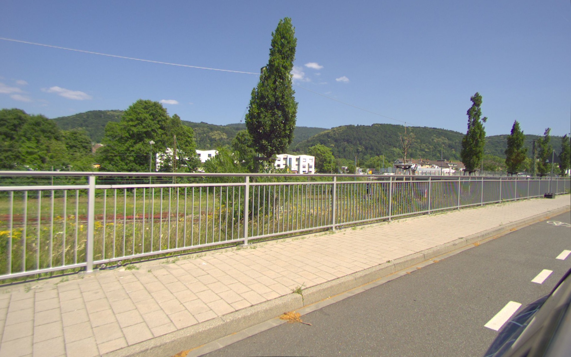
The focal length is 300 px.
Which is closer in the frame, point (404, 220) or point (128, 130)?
point (404, 220)

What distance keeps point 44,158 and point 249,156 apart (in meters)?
82.9

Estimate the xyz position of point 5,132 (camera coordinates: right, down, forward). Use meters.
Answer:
(-73.56, -10.80, 78.60)

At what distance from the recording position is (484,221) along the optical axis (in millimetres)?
8680

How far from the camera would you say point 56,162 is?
223ft

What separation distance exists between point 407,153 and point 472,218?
13.9 ft

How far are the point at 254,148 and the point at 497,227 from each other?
6.92 meters

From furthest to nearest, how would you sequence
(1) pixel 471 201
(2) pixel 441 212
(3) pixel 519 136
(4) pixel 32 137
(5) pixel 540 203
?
(4) pixel 32 137
(3) pixel 519 136
(5) pixel 540 203
(1) pixel 471 201
(2) pixel 441 212

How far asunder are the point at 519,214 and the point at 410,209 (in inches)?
165

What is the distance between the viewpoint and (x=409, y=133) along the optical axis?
41.3 feet

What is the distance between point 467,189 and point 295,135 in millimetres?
8249

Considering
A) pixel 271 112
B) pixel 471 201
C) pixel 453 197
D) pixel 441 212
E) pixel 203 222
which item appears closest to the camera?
pixel 203 222

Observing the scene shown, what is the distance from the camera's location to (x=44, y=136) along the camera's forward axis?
2755 inches

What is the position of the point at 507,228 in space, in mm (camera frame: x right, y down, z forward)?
(6336, 1457, 8295)

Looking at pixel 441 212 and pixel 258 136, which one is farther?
pixel 441 212

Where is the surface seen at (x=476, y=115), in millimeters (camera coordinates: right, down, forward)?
(11066, -3244, 16733)

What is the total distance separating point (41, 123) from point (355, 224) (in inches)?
3390

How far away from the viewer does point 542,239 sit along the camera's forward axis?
6.97 metres

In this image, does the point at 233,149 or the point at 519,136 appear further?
the point at 519,136

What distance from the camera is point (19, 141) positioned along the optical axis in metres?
67.9

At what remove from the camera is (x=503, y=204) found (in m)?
13.5

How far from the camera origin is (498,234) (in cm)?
760

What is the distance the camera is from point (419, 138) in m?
13.1
